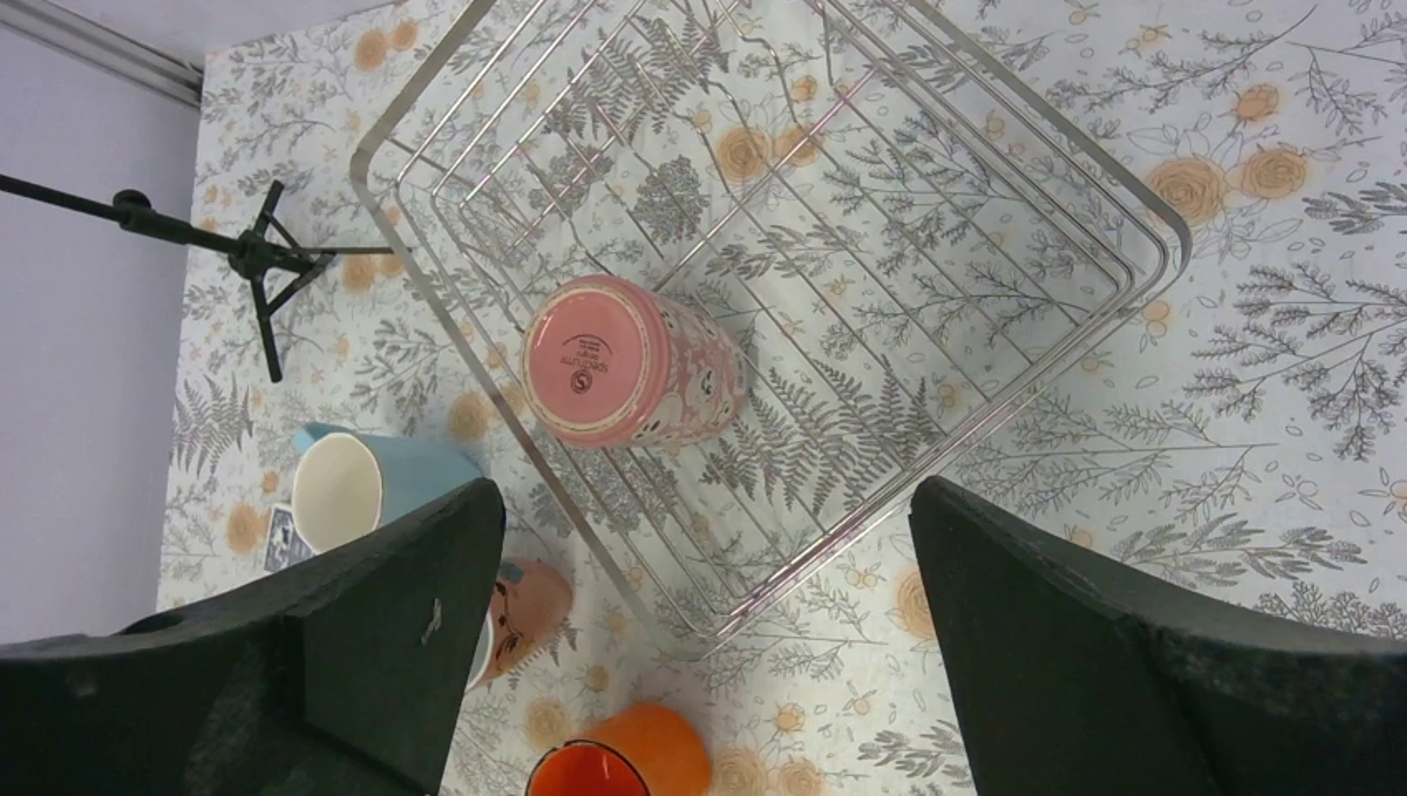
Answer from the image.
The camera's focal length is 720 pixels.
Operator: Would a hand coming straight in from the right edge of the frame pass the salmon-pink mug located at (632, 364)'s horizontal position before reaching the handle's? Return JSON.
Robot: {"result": "yes"}
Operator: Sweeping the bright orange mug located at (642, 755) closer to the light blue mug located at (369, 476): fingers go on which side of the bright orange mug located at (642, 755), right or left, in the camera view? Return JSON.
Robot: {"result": "right"}
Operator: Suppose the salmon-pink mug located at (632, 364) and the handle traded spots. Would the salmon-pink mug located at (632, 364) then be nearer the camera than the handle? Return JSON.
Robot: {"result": "no"}
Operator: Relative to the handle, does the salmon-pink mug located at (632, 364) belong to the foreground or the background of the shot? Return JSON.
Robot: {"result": "the foreground"}
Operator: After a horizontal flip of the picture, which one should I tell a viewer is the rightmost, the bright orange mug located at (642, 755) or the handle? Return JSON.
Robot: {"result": "the handle"}
